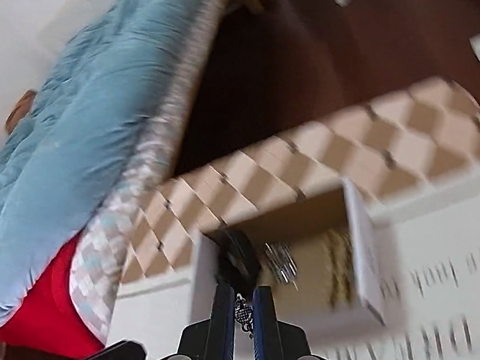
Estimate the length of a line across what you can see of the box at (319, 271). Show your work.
True size ≈ 14.3 cm
Opposite edges: (291, 202), (347, 337)
Apparent size = √((347 − 291)² + (337 − 202)²) = 146 px
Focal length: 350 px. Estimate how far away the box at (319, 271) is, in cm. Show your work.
Depth = focal length × true size ÷ apparent size = 350 × 14.3 ÷ 146 = 34.3 cm
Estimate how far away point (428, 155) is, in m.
0.345
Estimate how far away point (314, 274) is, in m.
0.357
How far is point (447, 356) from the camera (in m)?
0.235
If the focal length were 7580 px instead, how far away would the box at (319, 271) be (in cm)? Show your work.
Depth = focal length × true size ÷ apparent size = 7580 × 14.3 ÷ 146 = 742.4 cm
